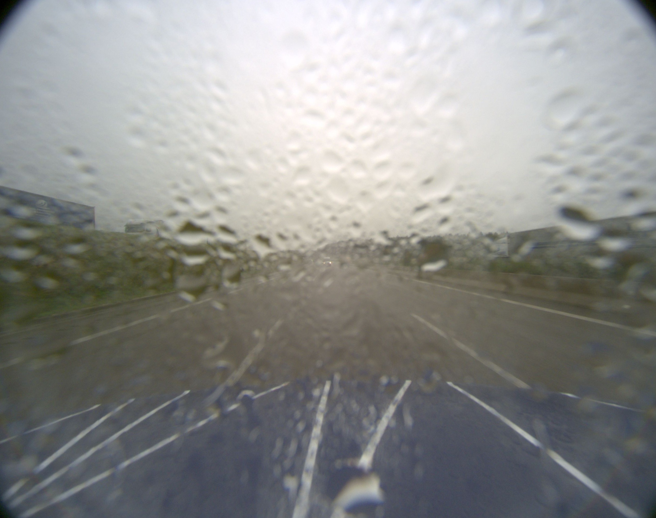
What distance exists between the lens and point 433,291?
10983 millimetres

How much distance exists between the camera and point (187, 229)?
122ft

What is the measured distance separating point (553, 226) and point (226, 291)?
1002 inches

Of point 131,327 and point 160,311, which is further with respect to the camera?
point 160,311

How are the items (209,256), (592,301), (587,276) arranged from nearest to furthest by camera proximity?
1. (592,301)
2. (587,276)
3. (209,256)

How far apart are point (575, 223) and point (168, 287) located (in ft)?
97.5

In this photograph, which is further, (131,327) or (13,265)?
(13,265)

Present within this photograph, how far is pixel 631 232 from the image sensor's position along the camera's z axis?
14.3m

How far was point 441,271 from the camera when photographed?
15.3m

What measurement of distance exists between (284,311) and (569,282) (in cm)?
889

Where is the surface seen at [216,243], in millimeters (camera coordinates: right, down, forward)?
(-18308, -2463, 38831)

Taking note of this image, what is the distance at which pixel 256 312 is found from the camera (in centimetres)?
783

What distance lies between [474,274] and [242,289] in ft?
42.5

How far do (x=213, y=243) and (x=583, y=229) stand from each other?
1693 inches

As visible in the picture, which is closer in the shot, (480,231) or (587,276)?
(480,231)

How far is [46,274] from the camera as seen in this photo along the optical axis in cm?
998

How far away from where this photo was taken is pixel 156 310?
8.75m

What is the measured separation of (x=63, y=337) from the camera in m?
5.68

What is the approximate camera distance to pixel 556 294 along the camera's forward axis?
24.2ft

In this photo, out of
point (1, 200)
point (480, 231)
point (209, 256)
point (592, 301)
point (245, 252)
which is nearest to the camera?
point (480, 231)

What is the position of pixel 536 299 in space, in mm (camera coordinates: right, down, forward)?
(7113, 1392, 7989)

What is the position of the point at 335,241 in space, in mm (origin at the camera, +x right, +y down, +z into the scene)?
(102, -246, 3339)

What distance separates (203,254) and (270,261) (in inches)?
978
